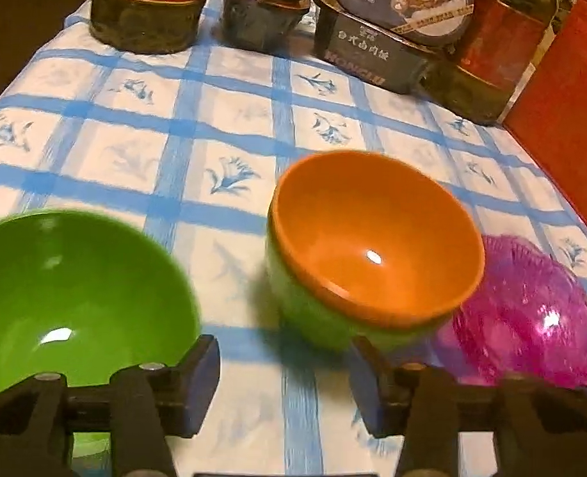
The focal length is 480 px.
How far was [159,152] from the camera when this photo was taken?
0.440m

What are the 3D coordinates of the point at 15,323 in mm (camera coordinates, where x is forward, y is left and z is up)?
(253, 170, -52)

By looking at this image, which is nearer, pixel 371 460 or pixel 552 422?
pixel 552 422

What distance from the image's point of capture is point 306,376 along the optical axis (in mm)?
327

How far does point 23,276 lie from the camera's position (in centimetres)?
25.6

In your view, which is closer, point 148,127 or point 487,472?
point 487,472

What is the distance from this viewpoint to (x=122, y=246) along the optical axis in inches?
10.67

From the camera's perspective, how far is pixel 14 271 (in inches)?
9.88

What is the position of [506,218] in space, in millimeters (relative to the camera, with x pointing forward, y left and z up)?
(552, -264, 25)

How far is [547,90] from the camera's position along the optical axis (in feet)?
2.173

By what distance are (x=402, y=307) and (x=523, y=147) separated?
51.5cm

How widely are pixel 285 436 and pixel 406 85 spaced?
0.560m

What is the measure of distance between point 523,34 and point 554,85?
0.099 metres

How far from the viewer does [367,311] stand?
26.6cm

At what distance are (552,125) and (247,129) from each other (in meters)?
0.491

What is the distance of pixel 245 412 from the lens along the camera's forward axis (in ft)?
0.970

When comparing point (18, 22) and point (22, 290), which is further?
point (18, 22)
